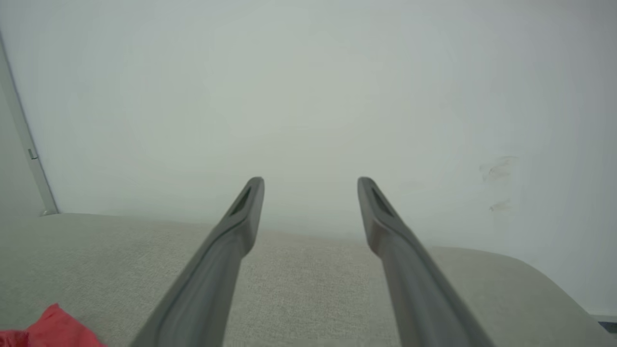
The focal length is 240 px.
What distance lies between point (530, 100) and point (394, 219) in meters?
0.609

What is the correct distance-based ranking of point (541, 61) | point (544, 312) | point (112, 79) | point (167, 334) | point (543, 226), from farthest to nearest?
point (112, 79), point (543, 226), point (541, 61), point (544, 312), point (167, 334)

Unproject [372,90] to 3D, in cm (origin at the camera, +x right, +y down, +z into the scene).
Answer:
(14.8, -17.6, 52.8)

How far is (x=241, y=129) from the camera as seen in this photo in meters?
0.612

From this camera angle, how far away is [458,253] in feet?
1.394

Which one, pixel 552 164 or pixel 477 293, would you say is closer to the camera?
pixel 477 293

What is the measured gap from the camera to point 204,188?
2.248 feet

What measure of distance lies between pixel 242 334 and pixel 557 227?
2.390 ft

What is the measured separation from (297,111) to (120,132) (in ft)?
1.788

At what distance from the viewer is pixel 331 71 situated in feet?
1.747

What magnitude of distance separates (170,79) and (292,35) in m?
0.343

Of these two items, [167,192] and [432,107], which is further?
[167,192]

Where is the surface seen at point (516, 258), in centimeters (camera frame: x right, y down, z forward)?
(53.2, 22.7, 57.3)

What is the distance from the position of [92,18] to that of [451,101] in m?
0.930

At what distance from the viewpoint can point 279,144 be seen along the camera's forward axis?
1.982 feet

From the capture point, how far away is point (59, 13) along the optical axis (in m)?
0.615

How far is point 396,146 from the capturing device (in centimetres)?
55.2

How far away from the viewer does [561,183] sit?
505 mm

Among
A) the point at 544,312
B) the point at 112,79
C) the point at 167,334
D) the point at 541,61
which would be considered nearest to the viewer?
the point at 167,334

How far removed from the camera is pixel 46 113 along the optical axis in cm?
72.6

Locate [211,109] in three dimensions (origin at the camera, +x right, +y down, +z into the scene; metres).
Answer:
(-0.248, -0.155, 0.613)

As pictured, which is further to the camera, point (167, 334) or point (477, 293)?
point (477, 293)

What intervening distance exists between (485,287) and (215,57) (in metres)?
0.703
